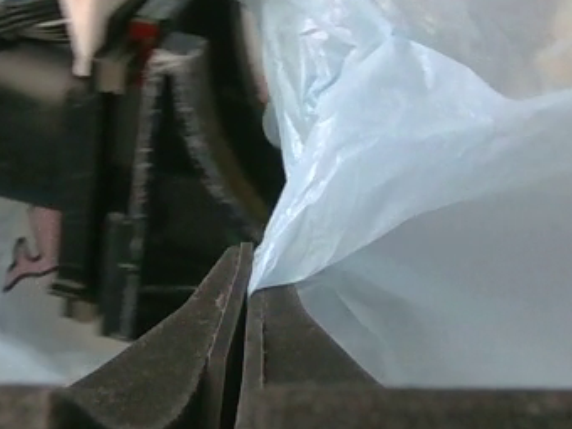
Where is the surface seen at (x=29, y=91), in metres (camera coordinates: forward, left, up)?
(0.201, 0.071, 0.034)

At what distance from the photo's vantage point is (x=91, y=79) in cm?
19.4

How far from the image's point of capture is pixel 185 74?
0.185m

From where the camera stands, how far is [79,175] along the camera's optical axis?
202 millimetres

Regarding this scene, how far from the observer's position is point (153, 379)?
82 millimetres

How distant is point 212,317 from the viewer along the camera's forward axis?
0.344 ft

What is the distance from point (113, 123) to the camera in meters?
0.199

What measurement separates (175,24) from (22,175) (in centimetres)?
6.3

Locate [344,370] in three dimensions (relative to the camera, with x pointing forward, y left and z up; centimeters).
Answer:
(8.6, -0.7, -1.8)

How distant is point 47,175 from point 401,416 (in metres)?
0.189

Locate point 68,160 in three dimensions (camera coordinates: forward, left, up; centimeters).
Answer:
(20.2, 6.1, 1.5)

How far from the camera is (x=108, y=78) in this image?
0.628 feet

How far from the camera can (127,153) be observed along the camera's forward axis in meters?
0.201

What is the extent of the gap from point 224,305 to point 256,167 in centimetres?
10.5

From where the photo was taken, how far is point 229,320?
4.07 inches

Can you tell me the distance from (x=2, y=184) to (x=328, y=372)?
158mm
